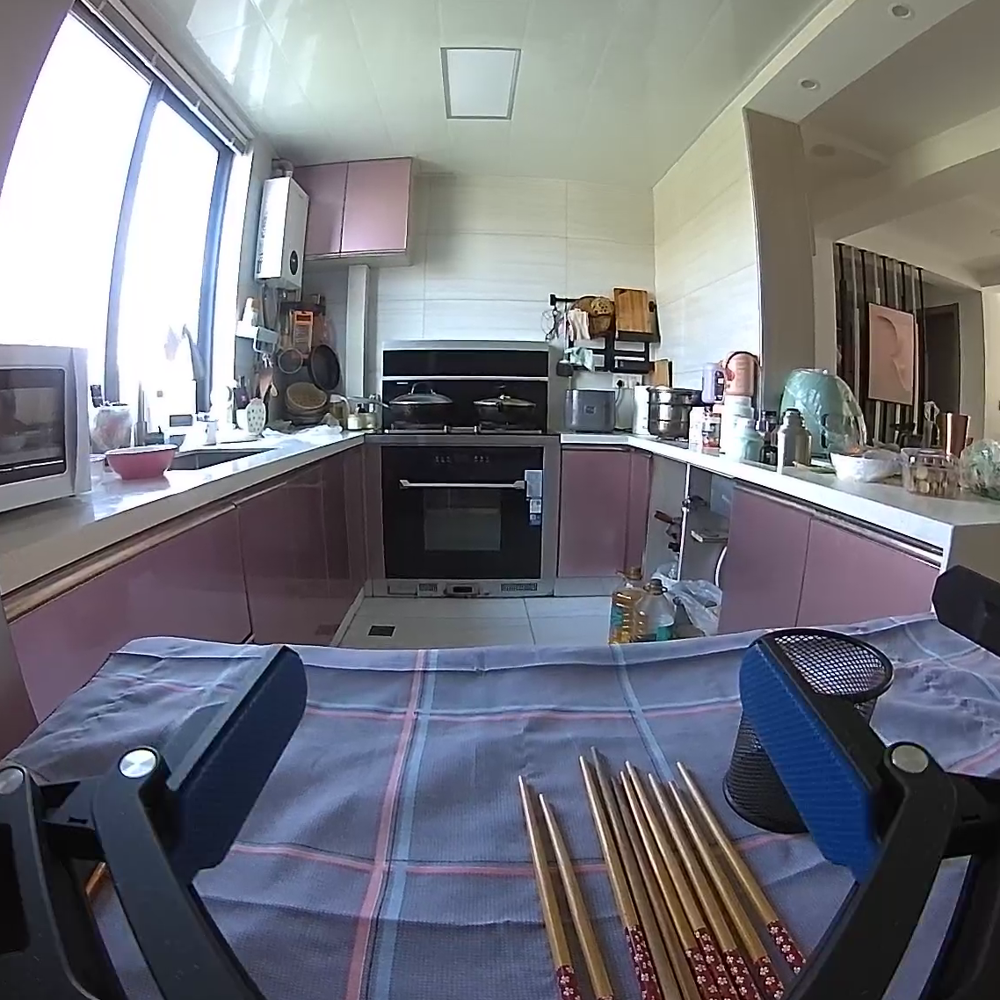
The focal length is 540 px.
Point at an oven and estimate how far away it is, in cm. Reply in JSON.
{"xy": [470, 510], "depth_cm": 245.4}
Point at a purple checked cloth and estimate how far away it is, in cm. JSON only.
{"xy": [373, 895], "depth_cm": 19.4}
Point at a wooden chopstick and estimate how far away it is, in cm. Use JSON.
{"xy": [743, 876], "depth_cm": 20.2}
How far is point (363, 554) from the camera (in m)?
2.411
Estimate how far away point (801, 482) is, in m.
1.056
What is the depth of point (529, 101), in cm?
186.3
